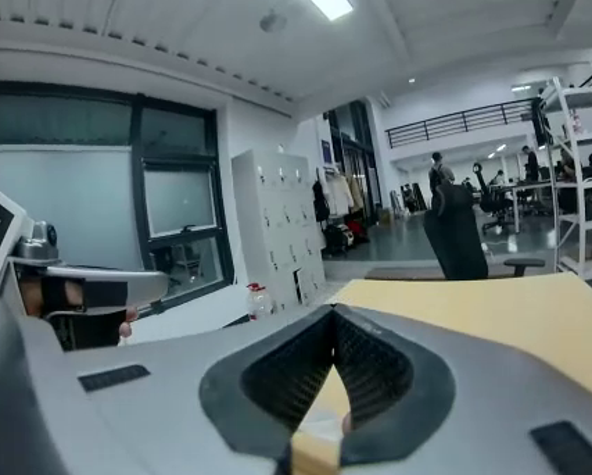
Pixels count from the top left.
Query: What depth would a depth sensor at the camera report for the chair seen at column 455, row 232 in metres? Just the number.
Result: 0.90
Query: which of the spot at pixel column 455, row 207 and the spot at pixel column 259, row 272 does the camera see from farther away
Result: spot at pixel column 259, row 272
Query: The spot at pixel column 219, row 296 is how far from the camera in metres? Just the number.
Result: 2.39
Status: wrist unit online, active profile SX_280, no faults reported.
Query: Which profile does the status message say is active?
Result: The active profile is SX_280.
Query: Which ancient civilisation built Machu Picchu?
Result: The Inca
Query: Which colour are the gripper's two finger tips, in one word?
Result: Black
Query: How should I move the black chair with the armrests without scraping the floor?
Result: Hold it by the backrest and roll it slowly, lifting it a little if it catches.
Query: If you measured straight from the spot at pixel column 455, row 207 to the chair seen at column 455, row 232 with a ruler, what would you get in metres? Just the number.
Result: 0.13
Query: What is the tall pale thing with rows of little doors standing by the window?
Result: It is a set of storage lockers.
